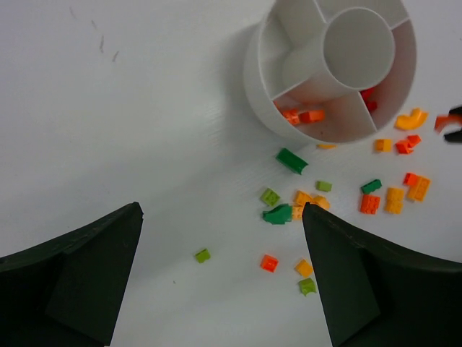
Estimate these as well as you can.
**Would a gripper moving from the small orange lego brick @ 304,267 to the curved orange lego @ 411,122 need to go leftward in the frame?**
no

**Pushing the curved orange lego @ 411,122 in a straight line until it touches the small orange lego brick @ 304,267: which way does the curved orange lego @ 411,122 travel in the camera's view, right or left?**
left

